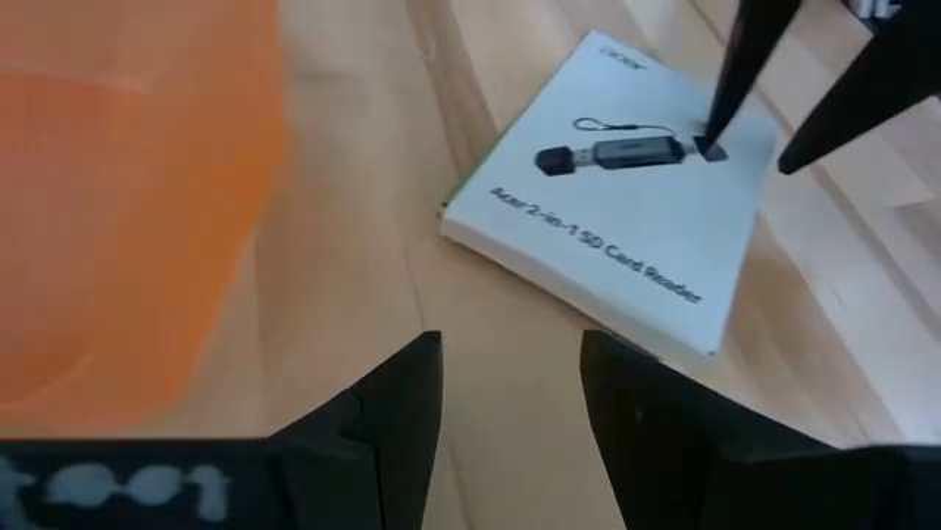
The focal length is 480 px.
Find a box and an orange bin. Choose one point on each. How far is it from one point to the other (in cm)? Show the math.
Box: at (599, 205), depth ≈ 15.7 cm
Orange bin: at (141, 127), depth ≈ 16.3 cm
Offset in the image plane ≈ 15.9 cm
Depth offset = 16.3 − 15.7 = 0.6 cm
Distance = √(offset in the image plane² + depth offset²) = √(15.9² + 0.6²) = 15.9 cm
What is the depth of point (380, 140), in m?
0.175
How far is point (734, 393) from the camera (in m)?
0.142
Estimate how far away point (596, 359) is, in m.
0.096
